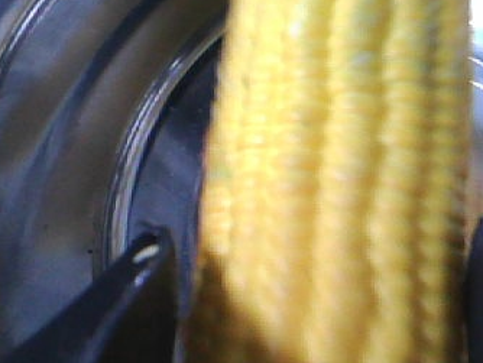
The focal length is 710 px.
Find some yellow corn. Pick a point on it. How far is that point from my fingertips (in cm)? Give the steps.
Where the fingertips would meet: at (322, 273), depth ≈ 11.7 cm
Yellow corn: at (349, 83), depth ≈ 10.8 cm
Ahead = object depth - fingertip depth = 10.8 - 11.7 = -0.9 cm
Right of the fingertips ≈ 0.4 cm
Down from the fingertips ≈ -3.2 cm
Distance = sqrt(ahead^2 + right^2 + down^2) = sqrt((-0.9)^2 + 0.4^2 + (-3.2)^2) = 3.3 cm
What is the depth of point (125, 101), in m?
0.243
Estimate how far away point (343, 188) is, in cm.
10.2
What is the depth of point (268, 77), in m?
0.112
